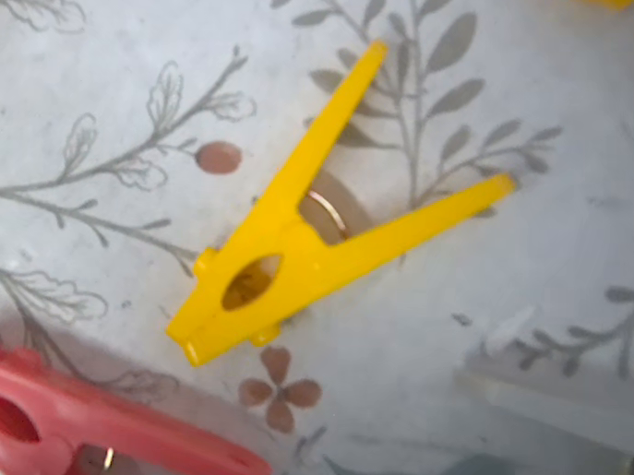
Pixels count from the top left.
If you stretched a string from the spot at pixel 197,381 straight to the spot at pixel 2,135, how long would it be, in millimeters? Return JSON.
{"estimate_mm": 55}
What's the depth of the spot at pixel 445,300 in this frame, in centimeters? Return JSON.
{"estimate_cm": 11.4}
